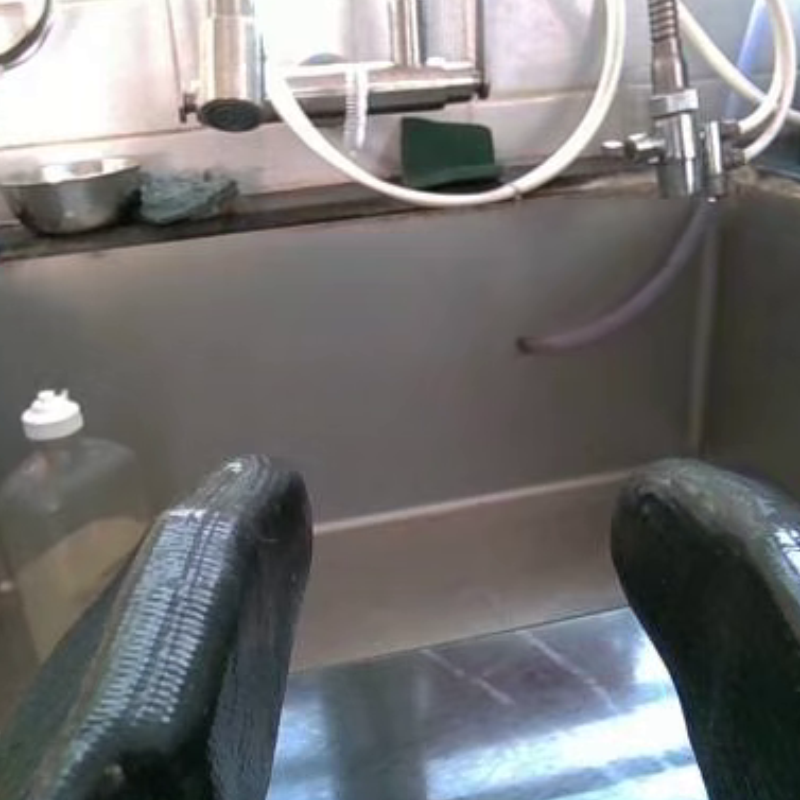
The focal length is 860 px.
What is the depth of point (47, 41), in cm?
49.1
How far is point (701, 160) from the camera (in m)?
0.430
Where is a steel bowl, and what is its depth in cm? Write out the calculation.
Position in the image: (71, 198)
Edges: (12, 207), (138, 188)
Size in pixels = √((138 − 12)² + (207 − 188)²) = 127 px
Physical size ≈ 7.0 cm
Depth = focal length × physical size / size in pixels = 860 × 7.0 / 127 = 47.4 cm
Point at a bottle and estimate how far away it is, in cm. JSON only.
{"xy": [71, 510], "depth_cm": 45.2}
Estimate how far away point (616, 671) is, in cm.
12.0
